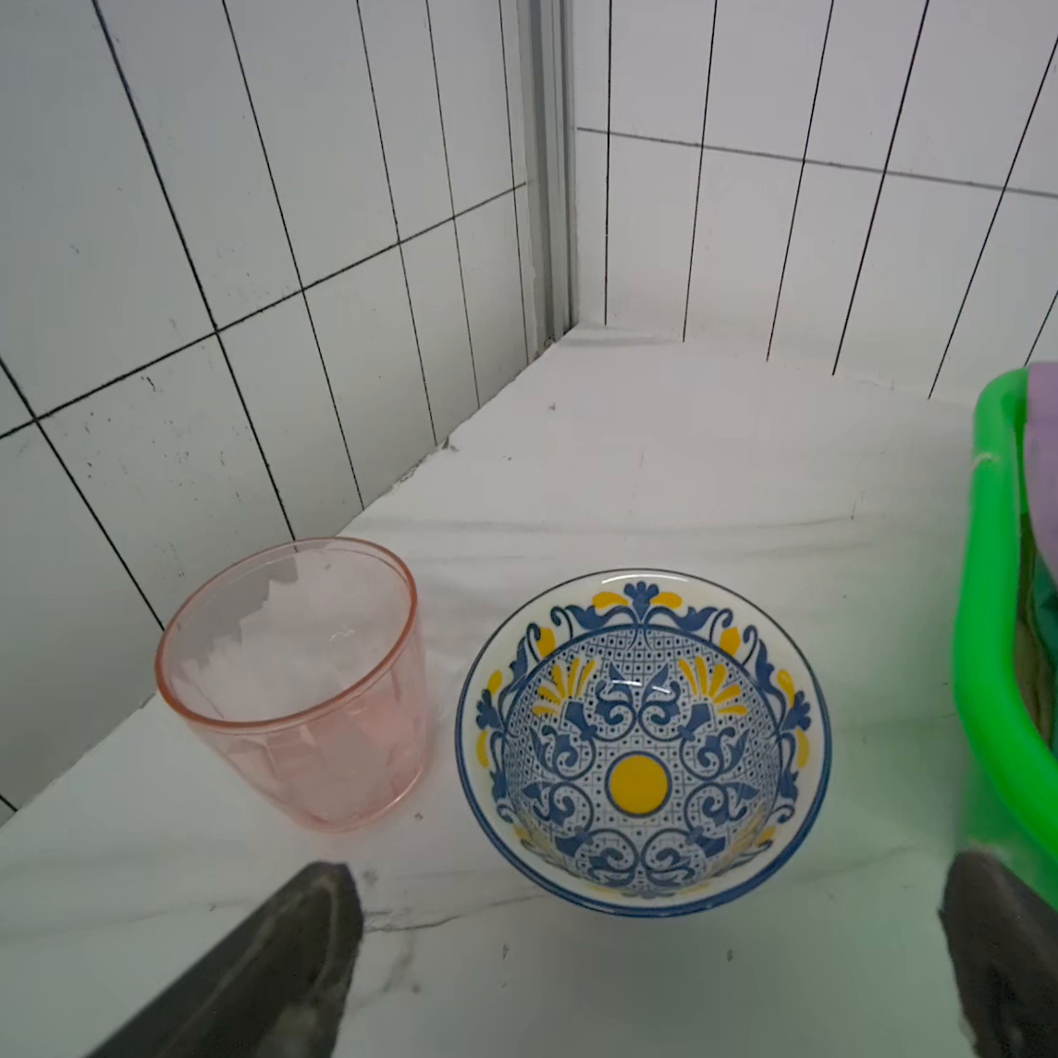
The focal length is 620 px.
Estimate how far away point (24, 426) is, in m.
0.260
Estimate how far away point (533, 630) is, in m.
0.237
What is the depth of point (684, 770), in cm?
22.9
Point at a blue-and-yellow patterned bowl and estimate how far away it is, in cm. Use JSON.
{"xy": [643, 742], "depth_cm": 23.7}
